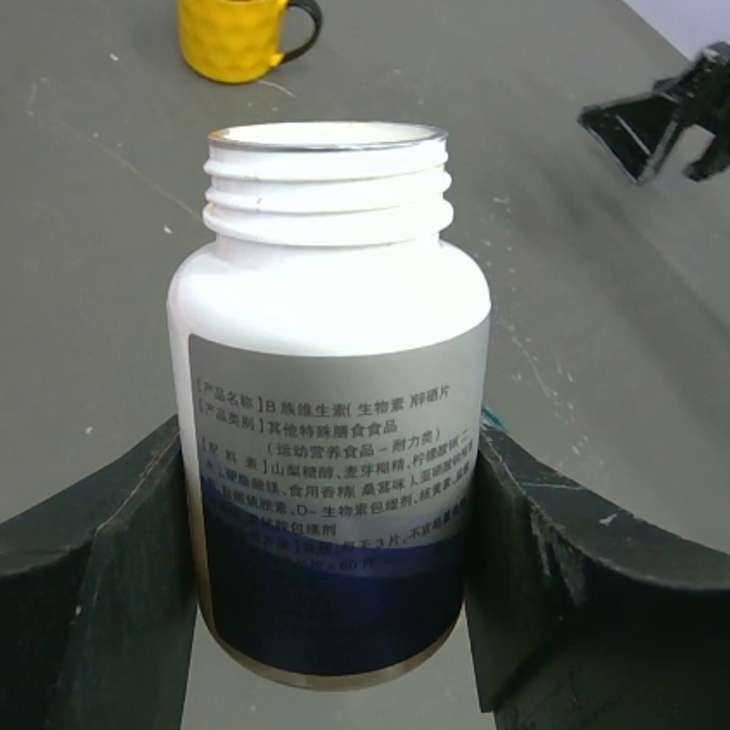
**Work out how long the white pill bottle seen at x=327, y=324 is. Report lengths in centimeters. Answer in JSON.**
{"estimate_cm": 9.0}

